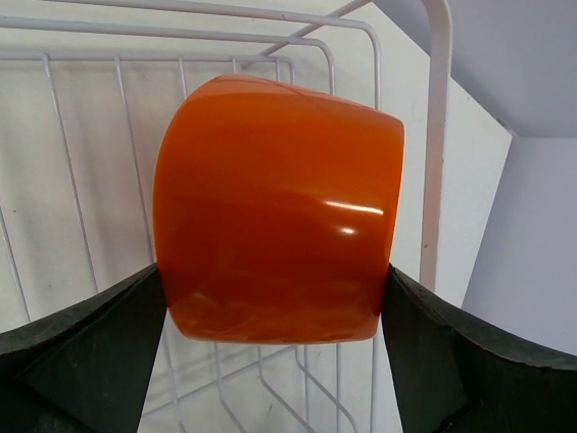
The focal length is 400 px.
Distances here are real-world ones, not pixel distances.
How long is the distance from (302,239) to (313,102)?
4.9cm

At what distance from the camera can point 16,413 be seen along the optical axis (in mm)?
68

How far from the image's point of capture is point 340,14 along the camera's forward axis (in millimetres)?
187

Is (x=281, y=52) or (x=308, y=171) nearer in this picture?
(x=308, y=171)

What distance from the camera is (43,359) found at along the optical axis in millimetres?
75

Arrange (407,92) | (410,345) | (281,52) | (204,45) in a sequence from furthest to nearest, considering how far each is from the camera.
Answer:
(407,92), (281,52), (204,45), (410,345)

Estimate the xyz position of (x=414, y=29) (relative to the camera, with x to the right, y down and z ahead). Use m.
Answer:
(0.105, -0.157, 0.338)

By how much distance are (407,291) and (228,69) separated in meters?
0.181

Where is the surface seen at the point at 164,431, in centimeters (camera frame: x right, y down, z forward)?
(-8.2, 14.2, 26.0)

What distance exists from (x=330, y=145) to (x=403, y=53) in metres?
0.249

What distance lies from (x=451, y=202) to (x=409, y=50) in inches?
6.65

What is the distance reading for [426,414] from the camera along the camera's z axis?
3.78 inches

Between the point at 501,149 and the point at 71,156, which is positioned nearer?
the point at 71,156

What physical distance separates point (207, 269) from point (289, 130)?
5.3cm

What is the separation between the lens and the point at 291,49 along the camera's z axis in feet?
0.874

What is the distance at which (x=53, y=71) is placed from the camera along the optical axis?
0.187 metres

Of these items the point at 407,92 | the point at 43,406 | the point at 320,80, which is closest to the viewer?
the point at 43,406

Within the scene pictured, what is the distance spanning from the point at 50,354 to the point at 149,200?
16.0 cm

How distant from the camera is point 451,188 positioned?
422 millimetres

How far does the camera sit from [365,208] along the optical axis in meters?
0.129

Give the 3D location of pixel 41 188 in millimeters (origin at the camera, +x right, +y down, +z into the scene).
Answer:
(-120, -14, 193)

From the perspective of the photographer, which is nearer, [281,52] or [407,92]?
[281,52]

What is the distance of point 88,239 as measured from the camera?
0.688 feet
